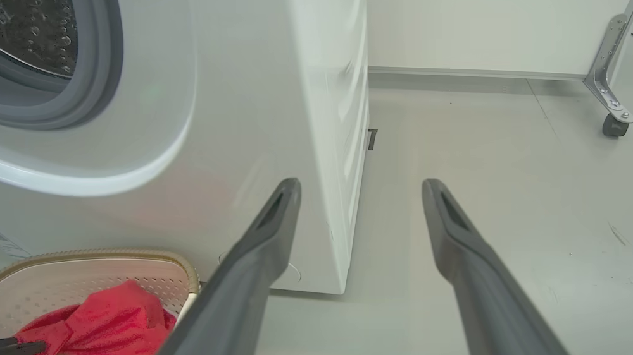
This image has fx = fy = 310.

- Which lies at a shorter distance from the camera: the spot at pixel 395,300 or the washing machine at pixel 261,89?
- The washing machine at pixel 261,89, I think.
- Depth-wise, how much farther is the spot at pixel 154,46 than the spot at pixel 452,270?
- Around 14.4 cm, I think.
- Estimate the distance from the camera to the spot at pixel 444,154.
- 63.9 cm from the camera.
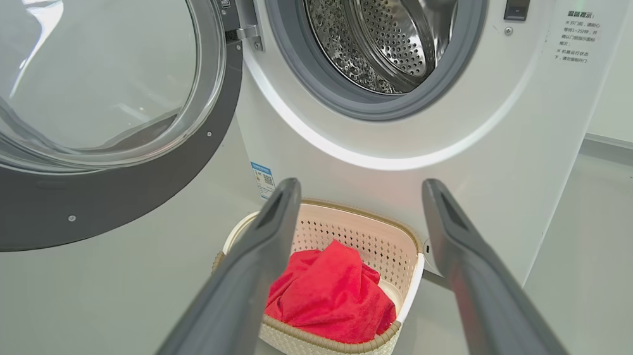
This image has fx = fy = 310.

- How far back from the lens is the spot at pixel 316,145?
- About 52.7 cm.
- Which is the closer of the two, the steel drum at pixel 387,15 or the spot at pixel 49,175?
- The spot at pixel 49,175 is the nearer one.
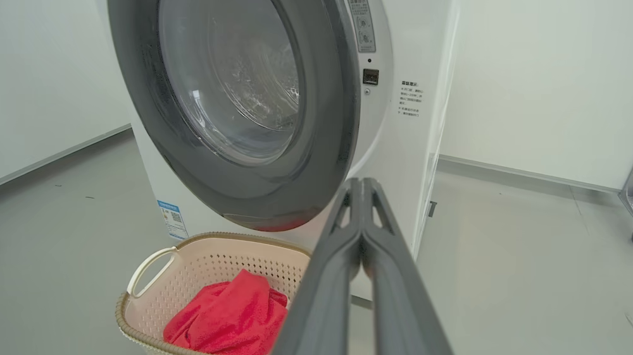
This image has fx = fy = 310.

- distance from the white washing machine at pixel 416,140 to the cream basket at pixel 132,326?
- Just about 46.6 cm.
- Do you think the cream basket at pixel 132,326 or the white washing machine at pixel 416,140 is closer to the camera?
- I'd say the white washing machine.
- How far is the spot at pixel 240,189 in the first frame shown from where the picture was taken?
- 29.0 cm or so.
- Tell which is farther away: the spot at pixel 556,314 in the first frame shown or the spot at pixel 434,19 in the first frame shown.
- That would be the spot at pixel 434,19 in the first frame shown.
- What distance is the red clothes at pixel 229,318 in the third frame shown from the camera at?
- Looks like 48.8 cm.
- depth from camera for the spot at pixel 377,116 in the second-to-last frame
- Its depth is about 43.7 cm.
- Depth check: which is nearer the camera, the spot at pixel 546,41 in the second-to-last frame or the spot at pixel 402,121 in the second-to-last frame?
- It's the spot at pixel 546,41 in the second-to-last frame.
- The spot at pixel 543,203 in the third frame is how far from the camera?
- 88.6 cm.
